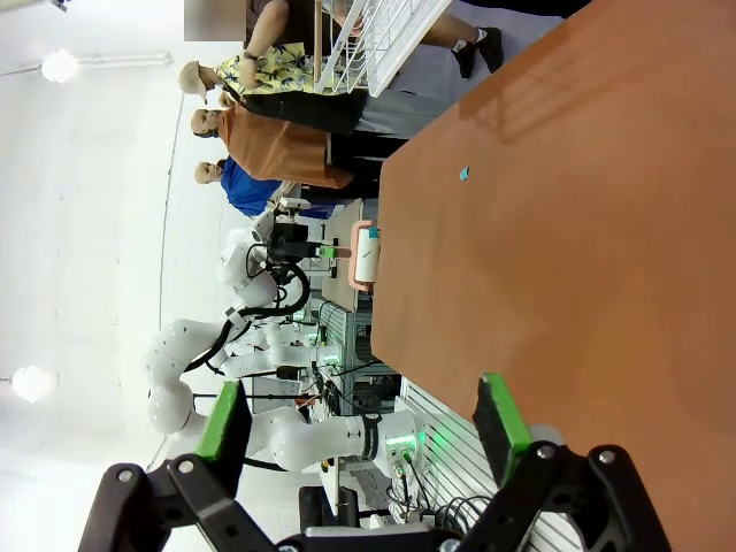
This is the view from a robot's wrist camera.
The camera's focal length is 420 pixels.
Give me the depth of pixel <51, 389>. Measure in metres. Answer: 2.852 m
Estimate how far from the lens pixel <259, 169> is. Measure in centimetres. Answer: 193.0 cm
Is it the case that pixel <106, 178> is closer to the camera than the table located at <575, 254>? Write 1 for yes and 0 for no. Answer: 0
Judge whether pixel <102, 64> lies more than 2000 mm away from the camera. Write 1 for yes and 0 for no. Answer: 1
